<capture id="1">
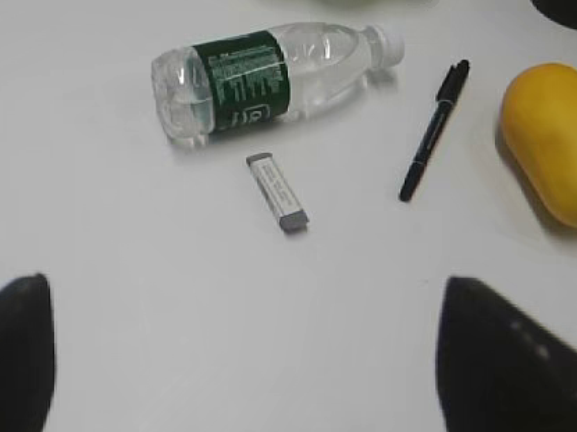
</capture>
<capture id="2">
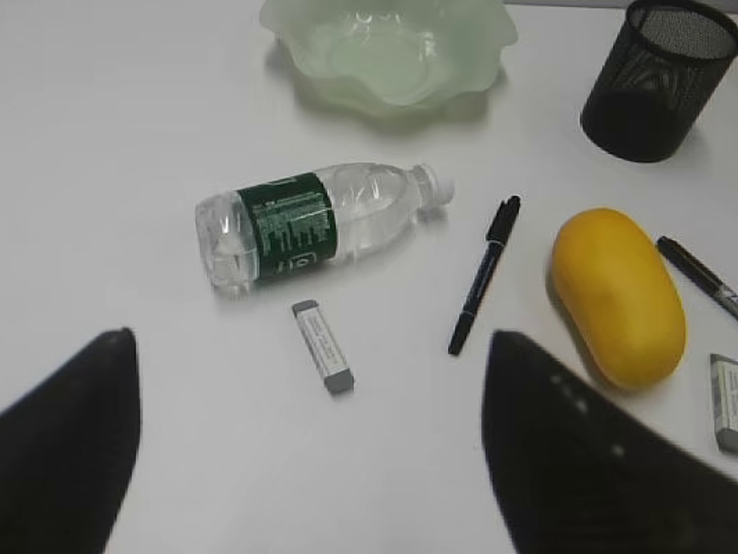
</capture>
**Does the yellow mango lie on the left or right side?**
right

